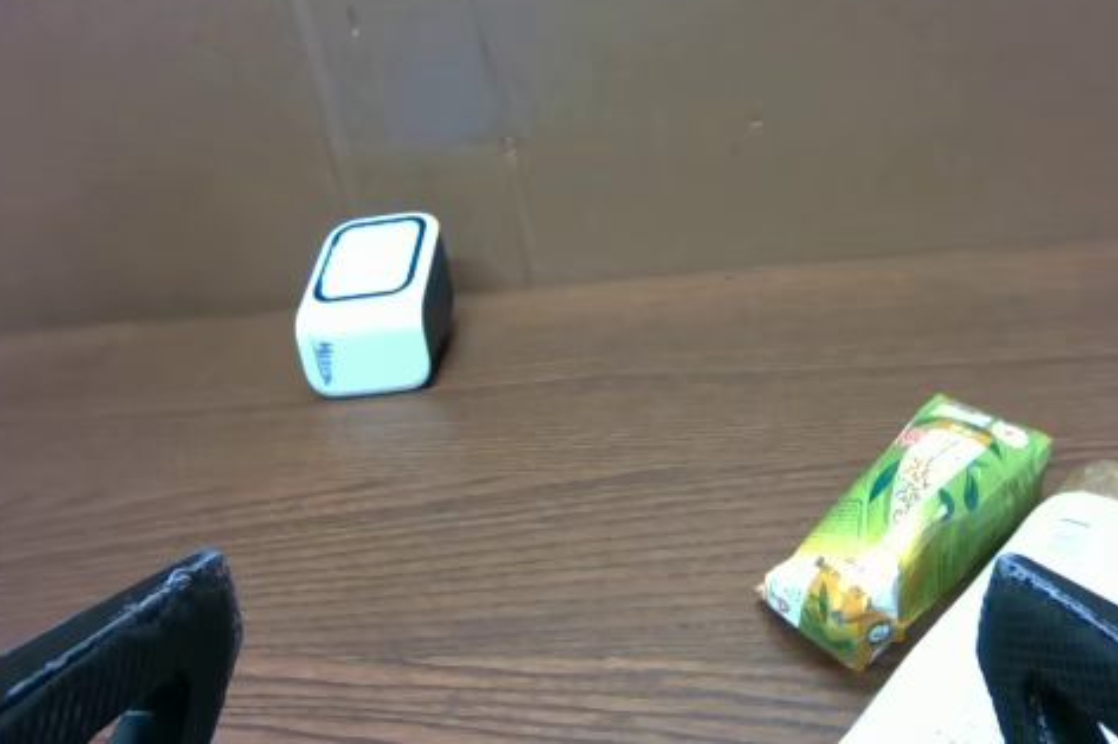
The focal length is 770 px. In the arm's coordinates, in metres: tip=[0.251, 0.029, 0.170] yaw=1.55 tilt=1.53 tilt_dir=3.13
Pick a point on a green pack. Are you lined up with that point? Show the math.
Green pack: at (913, 529)
Spot straight below the gripper: below the picture
Gap right in the picture ≈ 0.093 m
Gap up in the picture ≈ 0.147 m
Picture right, in the arm's axes = (cos(yaw), sin(yaw)) = (cos(1.55), sin(1.55)) = (0.021, 1.000)
Picture up, in the arm's axes = (-sin(yaw), cos(yaw)) = (-1.000, 0.021)
Move = gap right × picture right + gap up × picture up = 0.093 × (0.021, 1.000) + 0.147 × (-1.000, 0.021) = (-0.145, 0.096) m
New position = tip + move = (0.251, 0.029) + (-0.145, 0.096) = (0.106, 0.125) m
Distance to move = √((-0.145)² + 0.096²) = 0.174 m
Lined up (within 0.02 m)? 0.174 ≥ 0.02, so no
